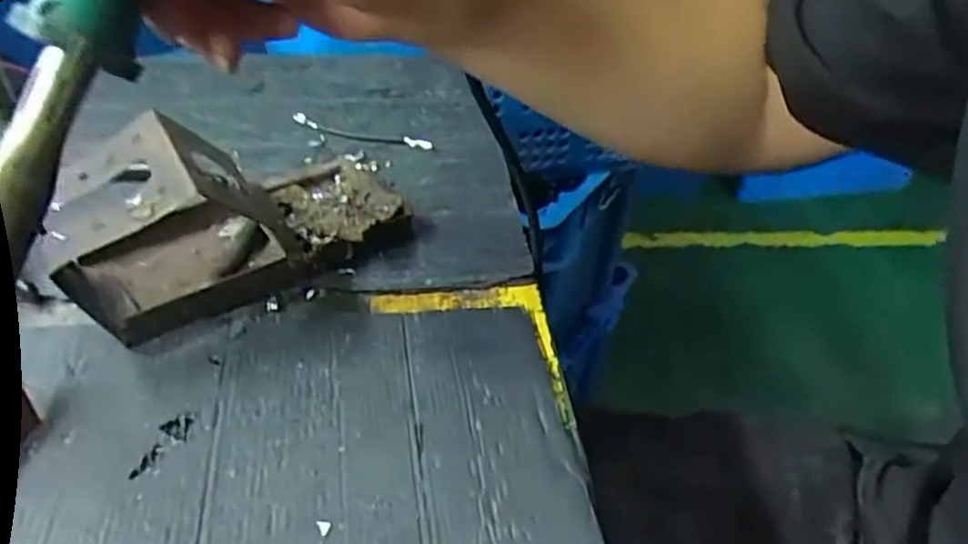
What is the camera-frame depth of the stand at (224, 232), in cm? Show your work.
Edges: (70, 300), (370, 173)
Real size across the line of sight ≈ 16.6 cm
Size in the image = sqrt((370 - 70)^2 + (300 - 173)^2) = 326 px
Focal length ≈ 710 px
Distance = focal length * real size / size in the image = 710 * 16.6 / 326 = 36.2 cm
